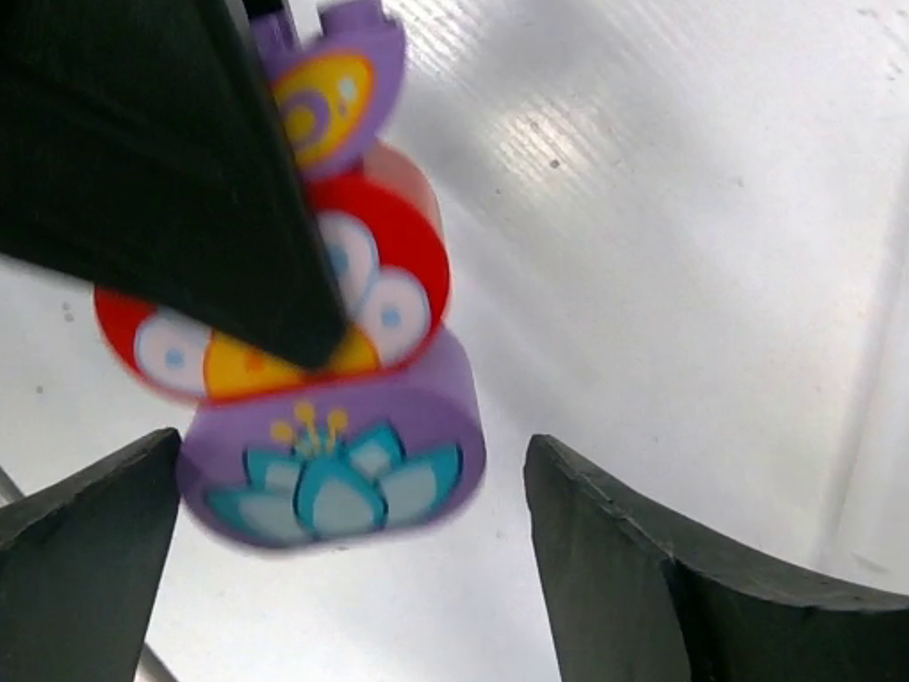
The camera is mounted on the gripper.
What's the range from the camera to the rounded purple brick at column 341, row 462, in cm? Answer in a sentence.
In this image, the depth of the rounded purple brick at column 341, row 462 is roughly 13.7 cm.
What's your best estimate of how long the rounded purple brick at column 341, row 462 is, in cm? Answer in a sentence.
End to end, the rounded purple brick at column 341, row 462 spans about 6.2 cm.
